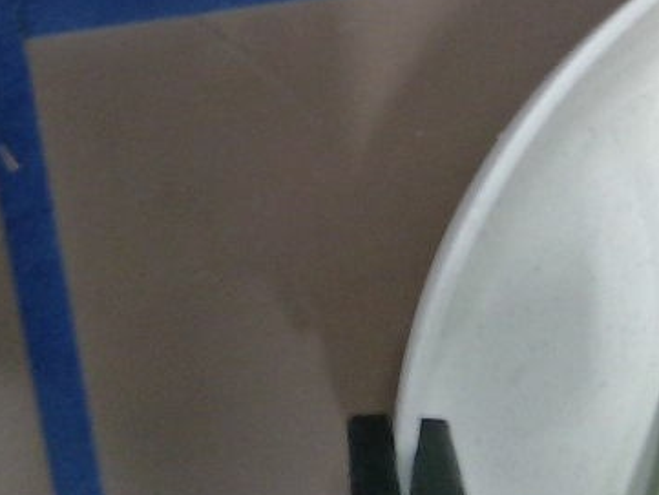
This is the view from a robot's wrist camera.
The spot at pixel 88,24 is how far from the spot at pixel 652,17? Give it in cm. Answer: 11.1 centimetres.
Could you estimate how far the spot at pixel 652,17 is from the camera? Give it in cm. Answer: 16.7 centimetres.
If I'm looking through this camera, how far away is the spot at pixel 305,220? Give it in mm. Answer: 191 millimetres.
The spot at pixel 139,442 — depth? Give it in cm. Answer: 19.1 centimetres.
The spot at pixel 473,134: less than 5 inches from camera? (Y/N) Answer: N.
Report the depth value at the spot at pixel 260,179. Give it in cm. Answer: 18.4 centimetres.
